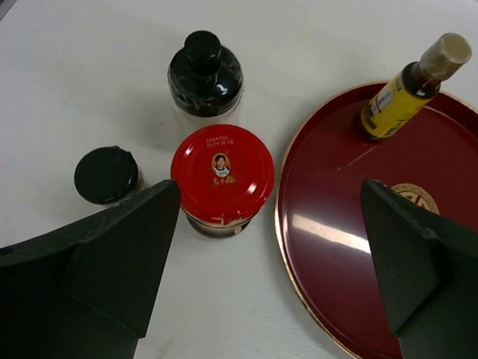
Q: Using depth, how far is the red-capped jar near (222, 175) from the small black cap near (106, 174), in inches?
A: It's about 3.3 inches.
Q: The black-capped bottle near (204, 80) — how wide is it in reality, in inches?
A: I'd put it at 2.4 inches.
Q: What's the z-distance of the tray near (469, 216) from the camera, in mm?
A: Its depth is about 392 millimeters.
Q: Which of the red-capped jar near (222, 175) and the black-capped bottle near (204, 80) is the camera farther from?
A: The black-capped bottle is deeper.
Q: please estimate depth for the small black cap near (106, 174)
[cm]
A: Somewhere near 24.0 centimeters.
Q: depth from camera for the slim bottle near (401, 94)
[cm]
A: Roughly 31.7 centimeters from the viewpoint.
